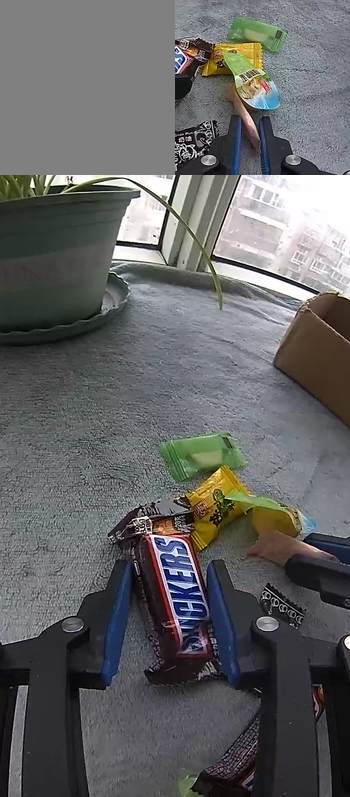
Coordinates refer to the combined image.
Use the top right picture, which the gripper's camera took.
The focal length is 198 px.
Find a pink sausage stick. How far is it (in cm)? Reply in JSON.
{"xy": [248, 126], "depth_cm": 11.8}
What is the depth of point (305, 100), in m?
0.136
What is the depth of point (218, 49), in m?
0.150
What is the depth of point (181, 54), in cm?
14.2
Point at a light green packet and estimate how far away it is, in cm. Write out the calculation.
Position in the image: (256, 33)
Opposite edges: (230, 27), (284, 41)
Size in the image = sqrt((284 - 230)^2 + (41 - 27)^2) = 56 px
Physical size ≈ 4.8 cm
Distance = focal length * physical size / size in the image = 198 * 4.8 / 56 = 17.0 cm
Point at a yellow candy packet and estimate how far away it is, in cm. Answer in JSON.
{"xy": [218, 60], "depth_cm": 14.8}
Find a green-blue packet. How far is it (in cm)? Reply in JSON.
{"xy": [254, 84], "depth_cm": 12.7}
